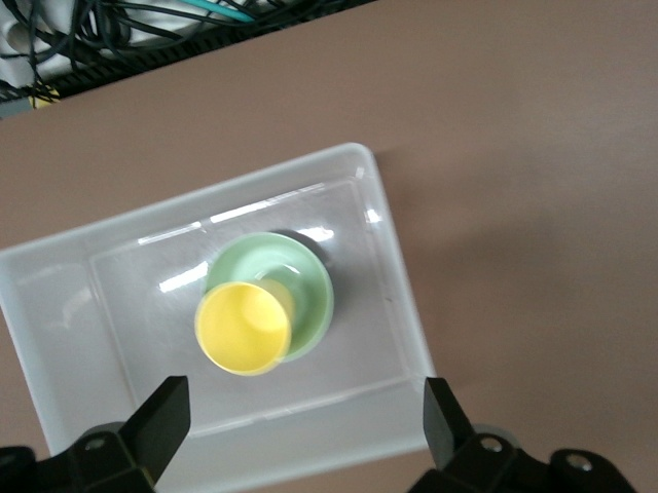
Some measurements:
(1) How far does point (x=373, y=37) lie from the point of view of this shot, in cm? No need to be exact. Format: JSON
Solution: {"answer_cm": 38}
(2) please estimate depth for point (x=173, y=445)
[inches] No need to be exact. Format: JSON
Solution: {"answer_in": 5}
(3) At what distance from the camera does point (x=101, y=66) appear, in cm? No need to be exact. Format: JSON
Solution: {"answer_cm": 43}
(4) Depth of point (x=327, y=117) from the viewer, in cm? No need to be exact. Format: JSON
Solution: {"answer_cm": 39}
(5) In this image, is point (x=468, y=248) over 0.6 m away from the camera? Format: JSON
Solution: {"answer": false}
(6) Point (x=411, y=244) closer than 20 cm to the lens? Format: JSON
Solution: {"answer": false}
